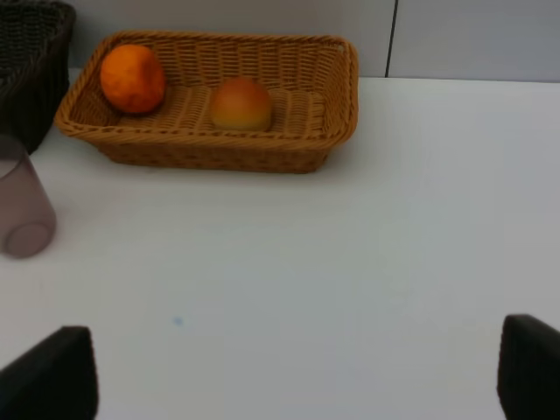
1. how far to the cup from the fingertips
0.404 m
